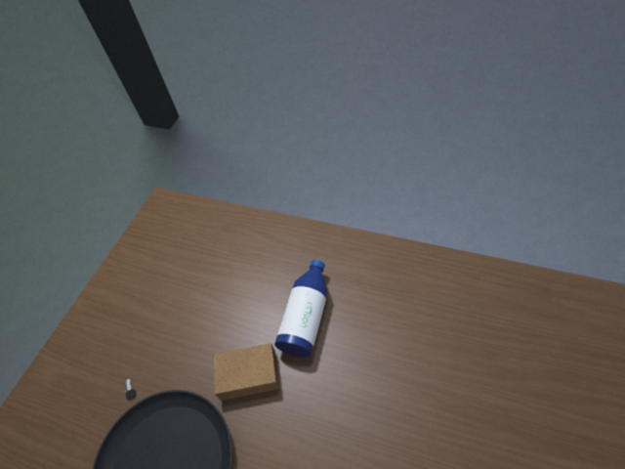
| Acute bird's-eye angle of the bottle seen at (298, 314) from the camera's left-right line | 75° |
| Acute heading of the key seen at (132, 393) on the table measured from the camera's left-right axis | 65° |
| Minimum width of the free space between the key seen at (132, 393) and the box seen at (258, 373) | 6.2 in |
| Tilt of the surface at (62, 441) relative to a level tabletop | 0° |
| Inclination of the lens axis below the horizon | 54° |
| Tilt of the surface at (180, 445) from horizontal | 0° |
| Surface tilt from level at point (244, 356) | 0° |
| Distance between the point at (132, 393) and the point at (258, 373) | 9.7 in |
